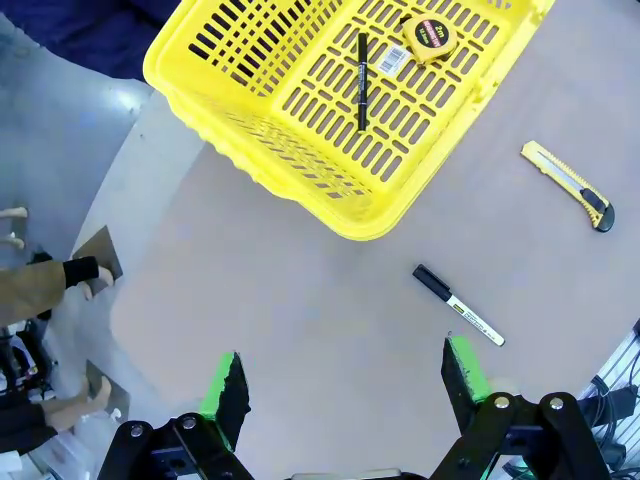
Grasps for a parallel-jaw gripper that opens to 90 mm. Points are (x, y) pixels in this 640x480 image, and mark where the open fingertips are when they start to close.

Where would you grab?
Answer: [[352, 81], [377, 80]]

